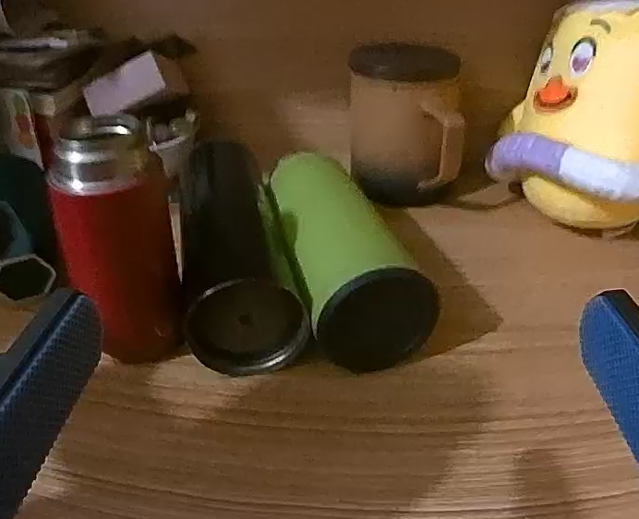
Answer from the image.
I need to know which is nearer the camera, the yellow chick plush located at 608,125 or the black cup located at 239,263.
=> The black cup
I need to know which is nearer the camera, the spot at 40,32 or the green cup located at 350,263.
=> The green cup located at 350,263
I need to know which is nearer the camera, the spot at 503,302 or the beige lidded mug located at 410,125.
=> The spot at 503,302
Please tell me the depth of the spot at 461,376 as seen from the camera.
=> Roughly 29.8 centimeters
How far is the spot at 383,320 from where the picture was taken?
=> Roughly 28.9 centimeters
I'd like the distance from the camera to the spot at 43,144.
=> Roughly 42.9 centimeters
